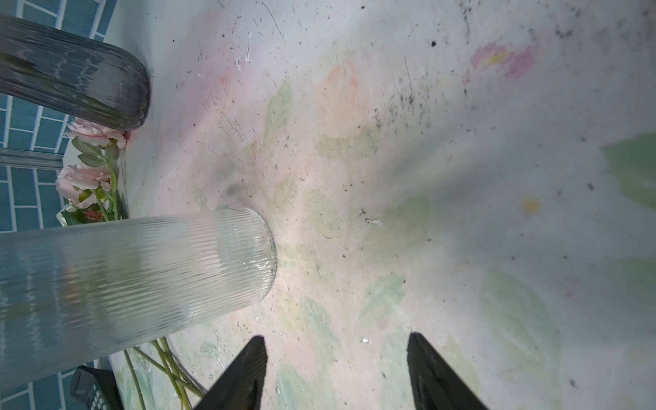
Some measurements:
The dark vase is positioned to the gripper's left.
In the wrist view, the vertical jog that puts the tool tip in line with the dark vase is 0.101 metres up.
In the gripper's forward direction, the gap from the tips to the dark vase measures 0.266 metres.
